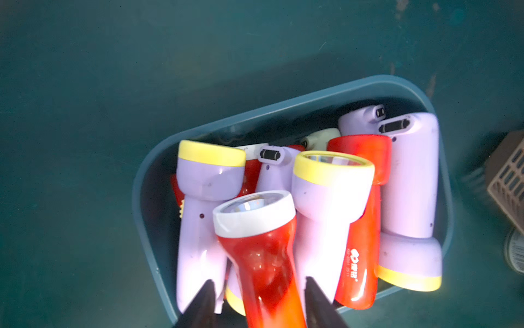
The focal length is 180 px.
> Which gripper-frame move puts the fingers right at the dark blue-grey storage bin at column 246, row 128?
11 mm left, then 49 mm up, then 87 mm forward.
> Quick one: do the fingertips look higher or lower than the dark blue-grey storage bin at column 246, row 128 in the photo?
Lower.
